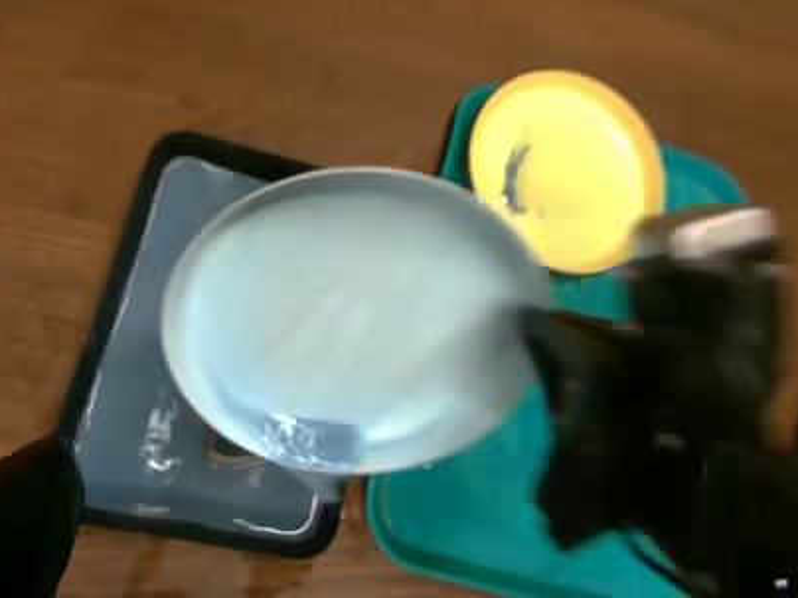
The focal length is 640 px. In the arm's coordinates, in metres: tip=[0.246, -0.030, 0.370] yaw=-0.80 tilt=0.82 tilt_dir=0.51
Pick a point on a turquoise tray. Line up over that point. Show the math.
Turquoise tray: pixel (455, 516)
Spot straight below the gripper: (241, 464)
Gap right in the image ≈ 0.156 m
Gap up in the image ≈ -0.034 m
Image right, in the arm's axes = (cos(yaw), sin(yaw)) = (cos(-0.80), sin(-0.80)) = (0.697, -0.717)
Image up, in the arm's axes = (-sin(yaw), cos(yaw)) = (0.717, 0.697)
Move = gap right · image right + gap up · image up = 0.156 · (0.697, -0.717) + (-0.034) · (0.717, 0.697) = (0.084, -0.136) m
Goal = tip + move = (0.246, -0.030) + (0.084, -0.136) = (0.330, -0.166) m
Length of the move = √(0.084² + (-0.136)²) = 0.160 m
Lined up before the move (within 0.02 m)? 0.160 ≥ 0.02, so no
